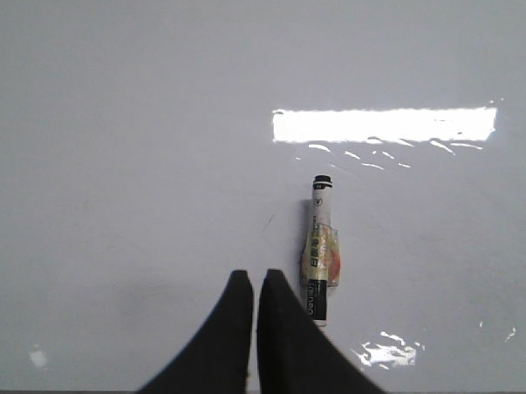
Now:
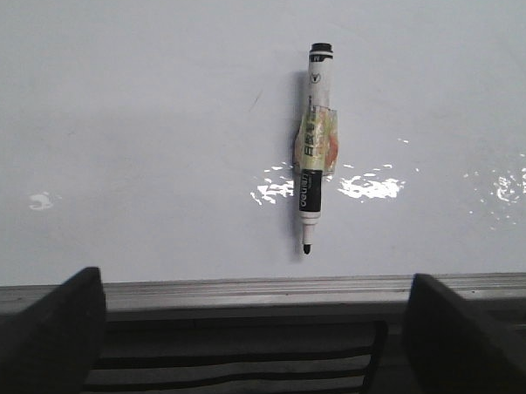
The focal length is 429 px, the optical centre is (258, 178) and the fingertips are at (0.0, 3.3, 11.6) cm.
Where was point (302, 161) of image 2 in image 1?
[308, 272]
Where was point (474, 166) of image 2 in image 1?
[464, 284]
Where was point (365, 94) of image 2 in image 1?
[361, 220]
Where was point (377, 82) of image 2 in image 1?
[370, 210]
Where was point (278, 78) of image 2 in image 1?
[288, 205]
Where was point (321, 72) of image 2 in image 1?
[322, 197]
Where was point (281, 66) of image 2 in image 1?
[290, 195]
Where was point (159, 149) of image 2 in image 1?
[183, 262]
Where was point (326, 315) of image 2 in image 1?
out of view
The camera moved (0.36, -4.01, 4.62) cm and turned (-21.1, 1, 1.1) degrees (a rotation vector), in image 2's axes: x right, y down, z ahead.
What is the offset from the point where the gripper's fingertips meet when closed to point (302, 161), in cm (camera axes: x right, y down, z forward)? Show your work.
In image 1: (308, 272)
Lens distortion: small
With the camera's turn undone = (308, 272) rotated by (21.1, -1, -1.1) degrees = (300, 111)
Parallax in y = 111 − 161 = -50 px
Pixels from centre = 111 − 178 = -67 px
Depth = (focal length × move down − pixels from centre × move ahead) ÷ parallax = (429 × (-4.01) − (-67) × 4.62) ÷ (-50) = (-1720.29 − (-309.54)) ÷ (-50) = -1410.75 ÷ (-50) = 28.2 cm
Right of the camera = (x − centre x) × depth ÷ focal length = (302 − 258) × 28.2 ÷ 429 = 2.9 cm
Down from the camera = (y − centre y) × depth ÷ focal length = (161 − 178) × 28.2 ÷ 429 = -1.1 cm
Offset = (right, down, depth) − fingertips = (2.9, -1.1, 28.2) − (0.0, 3.3, 11.6) = (2.9, -4.4, 16.6) cm
If I closed now, would that point be between the fingertips? no
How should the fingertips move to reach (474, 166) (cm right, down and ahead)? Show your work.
In image 1: (464, 284)
Lens distortion: small
With the camera's turn undone = (464, 284) rotated by (21.1, -1, -1.1) degrees = (451, 120)
Parallax in y = 120 − 166 = -46 px
Pixels from centre = 120 − 178 = -58 px
Depth = (focal length × move down − pixels from centre × move ahead) ÷ parallax = (429 × (-4.01) − (-58) × 4.62) ÷ (-46) = (-1720.29 − (-267.96)) ÷ (-46) = -1452.33 ÷ (-46) = 31.6 cm
Right of the camera = (x − centre x) × depth ÷ focal length = (474 − 258) × 31.6 ÷ 429 = 15.9 cm
Down from the camera = (y − centre y) × depth ÷ focal length = (166 − 178) × 31.6 ÷ 429 = -0.9 cm
Offset = (right, down, depth) − fingertips = (15.9, -0.9, 31.6) − (0.0, 3.3, 11.6) = (15.9, -4.2, 20.0) cm
If I closed now, would that point be between the fingertips? no
